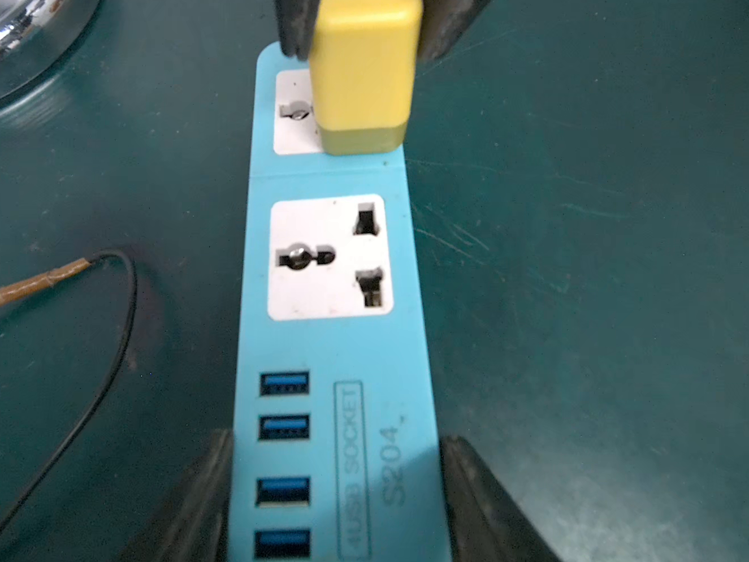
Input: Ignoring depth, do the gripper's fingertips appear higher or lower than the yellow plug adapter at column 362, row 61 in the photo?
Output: Lower
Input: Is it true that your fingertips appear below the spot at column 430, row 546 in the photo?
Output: No
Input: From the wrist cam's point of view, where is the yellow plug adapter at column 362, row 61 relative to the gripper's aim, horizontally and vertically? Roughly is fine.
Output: Right by 0 cm, up by 8 cm
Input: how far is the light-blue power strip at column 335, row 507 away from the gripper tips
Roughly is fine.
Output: 2 cm
